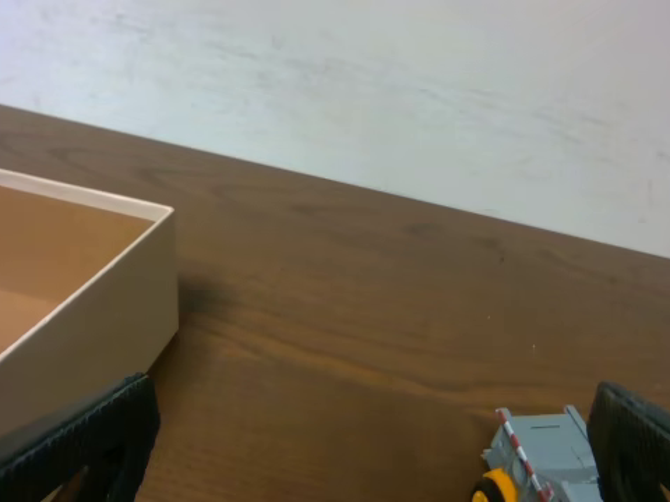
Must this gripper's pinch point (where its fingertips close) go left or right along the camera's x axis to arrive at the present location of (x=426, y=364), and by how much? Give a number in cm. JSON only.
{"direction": "right", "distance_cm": 6.5}

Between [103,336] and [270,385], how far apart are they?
0.117m

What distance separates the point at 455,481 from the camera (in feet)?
0.875

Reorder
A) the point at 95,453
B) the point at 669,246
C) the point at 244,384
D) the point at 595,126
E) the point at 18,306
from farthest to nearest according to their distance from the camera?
the point at 669,246
the point at 595,126
the point at 18,306
the point at 244,384
the point at 95,453

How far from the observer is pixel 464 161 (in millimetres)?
566

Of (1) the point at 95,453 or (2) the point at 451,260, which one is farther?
(2) the point at 451,260

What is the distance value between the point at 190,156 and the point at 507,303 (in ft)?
1.439

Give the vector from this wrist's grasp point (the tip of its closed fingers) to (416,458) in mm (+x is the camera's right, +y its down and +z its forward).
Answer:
(45, 94, 183)

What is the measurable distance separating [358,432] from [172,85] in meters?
0.505

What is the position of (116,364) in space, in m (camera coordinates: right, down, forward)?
(-0.116, 0.061, 0.249)

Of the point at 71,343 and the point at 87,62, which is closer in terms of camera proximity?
the point at 71,343

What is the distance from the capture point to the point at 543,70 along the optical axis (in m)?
0.498

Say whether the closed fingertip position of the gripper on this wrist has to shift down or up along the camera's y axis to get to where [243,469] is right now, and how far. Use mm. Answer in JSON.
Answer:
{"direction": "down", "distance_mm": 89}

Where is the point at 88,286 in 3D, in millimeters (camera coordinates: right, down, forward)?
(-110, 16, 211)

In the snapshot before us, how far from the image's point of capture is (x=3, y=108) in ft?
2.170

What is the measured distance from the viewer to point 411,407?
31.0cm

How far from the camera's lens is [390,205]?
1.889ft

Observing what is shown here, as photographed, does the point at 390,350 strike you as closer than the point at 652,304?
Yes

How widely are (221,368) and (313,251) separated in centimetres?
17.4

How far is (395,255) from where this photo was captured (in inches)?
18.73

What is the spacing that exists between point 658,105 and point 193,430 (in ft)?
1.883

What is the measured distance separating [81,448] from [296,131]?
0.550 metres

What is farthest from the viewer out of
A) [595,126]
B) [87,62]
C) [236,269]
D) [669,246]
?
[87,62]

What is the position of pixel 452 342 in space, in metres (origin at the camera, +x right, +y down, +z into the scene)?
(0.099, 0.077, 0.373)

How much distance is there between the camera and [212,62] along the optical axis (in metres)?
0.571

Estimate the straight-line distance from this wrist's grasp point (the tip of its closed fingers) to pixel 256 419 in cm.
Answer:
21.2

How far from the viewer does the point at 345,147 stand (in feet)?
1.932
